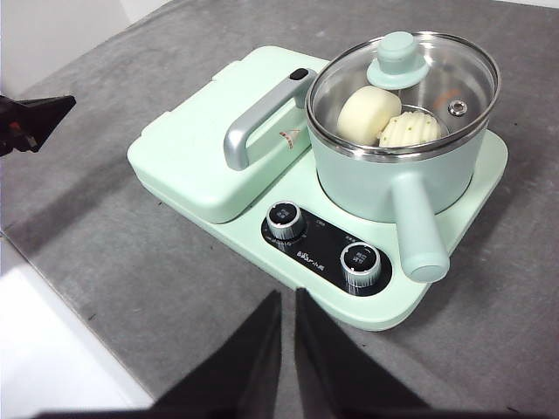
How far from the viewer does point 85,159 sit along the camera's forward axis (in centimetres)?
59.2

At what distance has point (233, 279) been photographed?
0.42 meters

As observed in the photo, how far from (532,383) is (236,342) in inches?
12.63

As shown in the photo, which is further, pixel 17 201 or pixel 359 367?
pixel 17 201

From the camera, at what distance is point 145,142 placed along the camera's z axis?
446 millimetres

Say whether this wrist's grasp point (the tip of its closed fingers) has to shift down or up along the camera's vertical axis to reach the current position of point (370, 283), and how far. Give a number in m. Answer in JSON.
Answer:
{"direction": "down", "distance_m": 0.032}

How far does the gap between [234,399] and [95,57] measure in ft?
2.92

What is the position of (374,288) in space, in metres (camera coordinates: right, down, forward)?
(0.072, 0.065, 0.322)

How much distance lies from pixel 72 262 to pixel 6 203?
18.1 cm

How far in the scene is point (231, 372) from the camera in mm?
77

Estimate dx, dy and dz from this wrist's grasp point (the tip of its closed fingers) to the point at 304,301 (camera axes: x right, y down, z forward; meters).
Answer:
(0.004, -0.003, -0.011)

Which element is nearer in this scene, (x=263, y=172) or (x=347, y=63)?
(x=347, y=63)

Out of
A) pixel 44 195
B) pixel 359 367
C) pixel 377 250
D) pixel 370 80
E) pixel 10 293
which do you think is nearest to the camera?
pixel 359 367

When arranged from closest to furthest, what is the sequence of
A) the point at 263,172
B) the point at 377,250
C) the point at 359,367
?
1. the point at 359,367
2. the point at 377,250
3. the point at 263,172

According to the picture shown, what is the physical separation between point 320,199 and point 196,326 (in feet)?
0.58

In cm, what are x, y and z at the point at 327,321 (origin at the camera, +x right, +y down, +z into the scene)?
(1.0, 2.9, 9.9)

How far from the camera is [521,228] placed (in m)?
0.40

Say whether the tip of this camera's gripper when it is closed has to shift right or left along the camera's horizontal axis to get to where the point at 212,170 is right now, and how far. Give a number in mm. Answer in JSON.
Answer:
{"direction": "left", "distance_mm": 75}

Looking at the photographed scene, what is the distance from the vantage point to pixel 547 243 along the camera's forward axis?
1.255ft

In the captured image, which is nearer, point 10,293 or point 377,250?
point 377,250

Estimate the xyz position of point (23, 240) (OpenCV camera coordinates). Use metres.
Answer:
(-0.338, 0.041, 0.507)

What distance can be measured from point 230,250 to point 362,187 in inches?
7.03

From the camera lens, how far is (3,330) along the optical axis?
1.401 ft

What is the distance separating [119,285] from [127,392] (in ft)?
0.39

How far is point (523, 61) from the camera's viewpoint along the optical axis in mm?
559

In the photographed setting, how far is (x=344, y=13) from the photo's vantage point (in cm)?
73.8

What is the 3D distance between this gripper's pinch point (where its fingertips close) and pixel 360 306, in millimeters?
208
